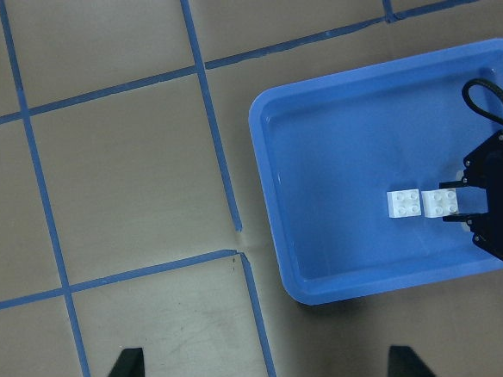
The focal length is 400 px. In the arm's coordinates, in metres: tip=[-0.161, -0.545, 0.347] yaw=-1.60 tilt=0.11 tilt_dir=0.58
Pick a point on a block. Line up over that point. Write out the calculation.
Block: at (404, 204)
Where the gripper would land: (265, 249)
Error right in the picture ~ 0.167 m
Error up in the picture ~ 0.057 m
Picture right, in the arm's axes = (cos(yaw), sin(yaw)) = (cos(-1.60), sin(-1.60)) = (-0.029, -1.000)
Picture up, in the arm's axes = (-sin(yaw), cos(yaw)) = (1.000, -0.029)
Move = error right * picture right + error up * picture up = 0.167 * (-0.029, -1.000) + 0.057 * (1.000, -0.029) = (0.052, -0.169) m
Goal = tip + move = (-0.161, -0.545) + (0.052, -0.169) = (-0.109, -0.714) m
Length of the move = sqrt(0.052**2 + (-0.169)**2) = 0.177 m
Lined up to begin with (within 0.02 m)? 0.177 >= 0.02, so no
